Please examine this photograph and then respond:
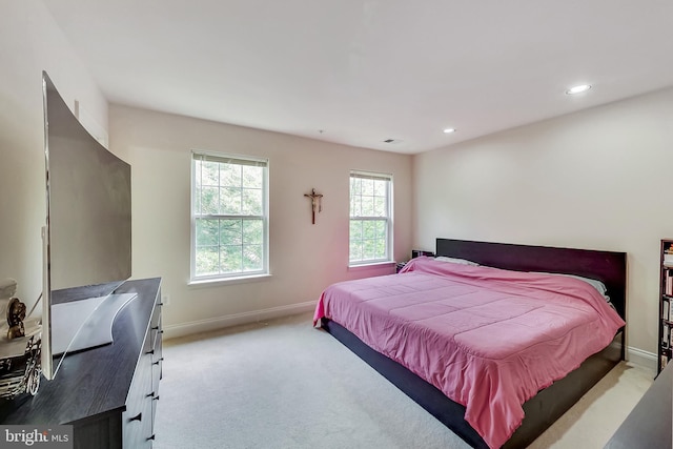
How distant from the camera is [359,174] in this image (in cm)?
444

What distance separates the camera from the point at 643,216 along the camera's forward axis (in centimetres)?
254

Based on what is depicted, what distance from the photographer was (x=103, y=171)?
142 cm

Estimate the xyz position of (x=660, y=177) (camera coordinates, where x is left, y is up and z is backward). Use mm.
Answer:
(-2838, 414, -2441)

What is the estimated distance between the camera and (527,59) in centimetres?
198

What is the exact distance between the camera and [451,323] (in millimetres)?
2045

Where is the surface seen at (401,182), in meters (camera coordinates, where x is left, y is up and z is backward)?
(-1.12, 0.73, -4.84)

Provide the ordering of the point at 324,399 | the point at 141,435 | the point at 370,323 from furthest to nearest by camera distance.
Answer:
1. the point at 370,323
2. the point at 324,399
3. the point at 141,435

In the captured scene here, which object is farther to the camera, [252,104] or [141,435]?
[252,104]

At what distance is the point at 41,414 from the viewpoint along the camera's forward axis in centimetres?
73

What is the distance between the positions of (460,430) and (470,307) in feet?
3.22

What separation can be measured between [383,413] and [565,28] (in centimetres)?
268

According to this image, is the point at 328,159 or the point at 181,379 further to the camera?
the point at 328,159

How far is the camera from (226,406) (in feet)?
6.52

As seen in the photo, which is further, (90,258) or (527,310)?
(527,310)

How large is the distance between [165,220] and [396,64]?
2756 mm

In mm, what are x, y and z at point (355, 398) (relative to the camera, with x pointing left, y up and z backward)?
(-145, -1293, -2080)

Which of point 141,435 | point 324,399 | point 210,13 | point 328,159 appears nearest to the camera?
point 141,435

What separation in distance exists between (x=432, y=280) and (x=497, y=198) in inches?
55.8

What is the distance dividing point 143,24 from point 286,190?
227 cm

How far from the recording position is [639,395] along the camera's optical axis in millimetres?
2102

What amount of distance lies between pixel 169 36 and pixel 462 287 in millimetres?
3348

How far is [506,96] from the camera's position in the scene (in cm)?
256
